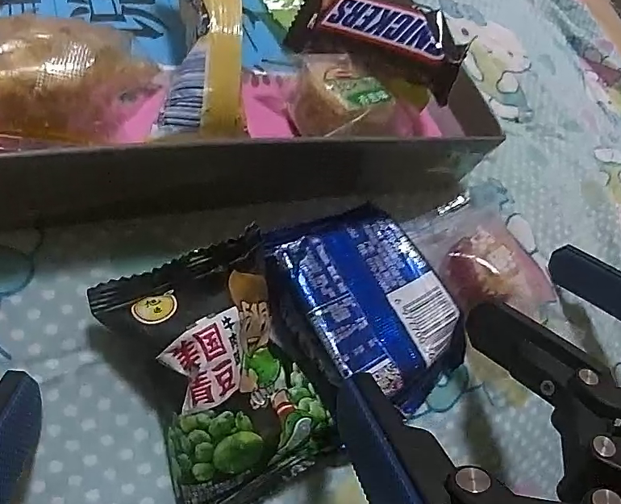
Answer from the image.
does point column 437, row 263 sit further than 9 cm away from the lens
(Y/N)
Y
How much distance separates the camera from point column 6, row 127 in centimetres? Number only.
10.6
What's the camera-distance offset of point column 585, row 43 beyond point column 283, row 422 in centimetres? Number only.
33.3
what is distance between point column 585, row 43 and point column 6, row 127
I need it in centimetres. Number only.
55.9
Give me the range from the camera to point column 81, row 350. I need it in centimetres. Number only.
11.8
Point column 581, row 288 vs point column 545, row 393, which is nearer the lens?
point column 545, row 393
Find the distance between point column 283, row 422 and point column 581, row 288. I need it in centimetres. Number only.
15.8
